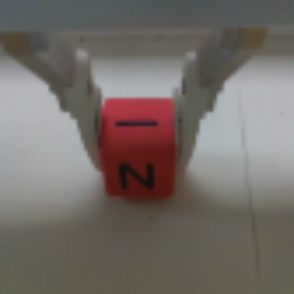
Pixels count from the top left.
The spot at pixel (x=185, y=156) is two centimetres above the tabletop.
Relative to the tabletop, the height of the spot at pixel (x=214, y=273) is zero centimetres.
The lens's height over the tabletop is seventeen centimetres.
